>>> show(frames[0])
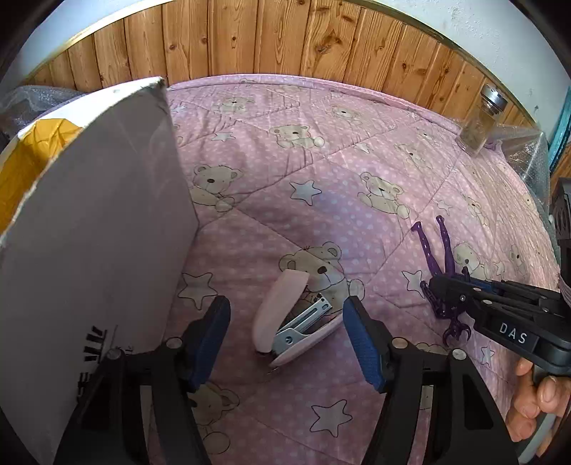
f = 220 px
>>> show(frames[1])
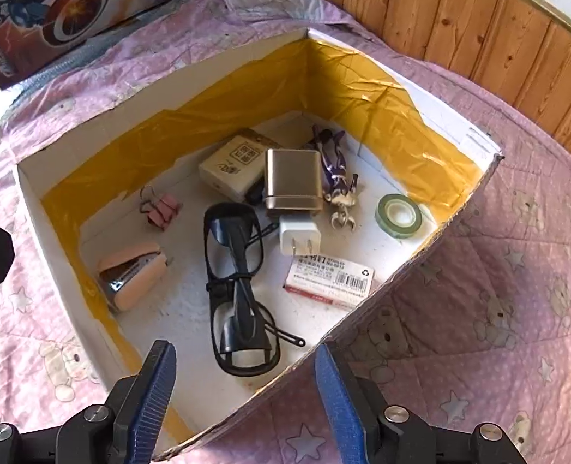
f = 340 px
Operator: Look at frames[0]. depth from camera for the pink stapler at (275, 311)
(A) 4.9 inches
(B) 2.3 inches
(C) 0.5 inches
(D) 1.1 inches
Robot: (A) 4.9 inches
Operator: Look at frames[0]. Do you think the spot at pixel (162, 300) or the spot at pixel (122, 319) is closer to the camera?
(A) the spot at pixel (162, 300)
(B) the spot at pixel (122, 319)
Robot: (B) the spot at pixel (122, 319)
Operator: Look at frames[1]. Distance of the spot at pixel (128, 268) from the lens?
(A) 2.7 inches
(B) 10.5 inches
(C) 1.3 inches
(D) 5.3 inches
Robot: (B) 10.5 inches
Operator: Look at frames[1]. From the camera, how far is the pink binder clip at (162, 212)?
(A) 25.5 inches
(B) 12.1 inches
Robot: (B) 12.1 inches
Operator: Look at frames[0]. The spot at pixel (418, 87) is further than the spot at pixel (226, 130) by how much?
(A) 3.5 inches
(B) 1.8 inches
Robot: (A) 3.5 inches
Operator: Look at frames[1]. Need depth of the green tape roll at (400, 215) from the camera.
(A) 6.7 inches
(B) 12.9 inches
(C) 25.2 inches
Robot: (B) 12.9 inches
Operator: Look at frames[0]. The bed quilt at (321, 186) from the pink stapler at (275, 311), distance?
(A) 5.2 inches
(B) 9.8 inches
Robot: (A) 5.2 inches
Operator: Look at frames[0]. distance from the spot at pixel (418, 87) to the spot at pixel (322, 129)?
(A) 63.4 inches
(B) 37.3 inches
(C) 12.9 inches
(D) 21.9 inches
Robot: (C) 12.9 inches
